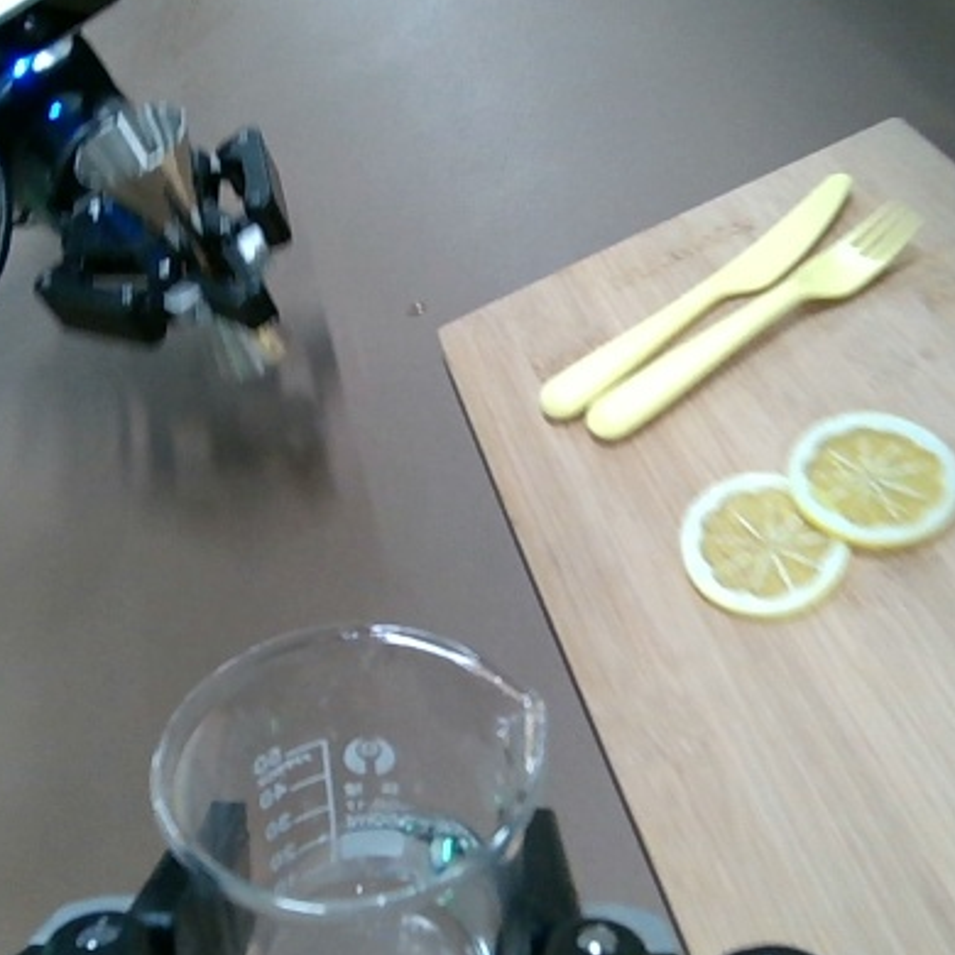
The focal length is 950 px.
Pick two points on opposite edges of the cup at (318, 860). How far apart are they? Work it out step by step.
Physical span: about 4.9 cm
Opposite edges: (182, 860), (520, 860)
Span in the image = 520 - 182 = 338 px
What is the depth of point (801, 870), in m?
0.279
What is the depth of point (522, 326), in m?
0.438
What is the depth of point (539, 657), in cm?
36.4
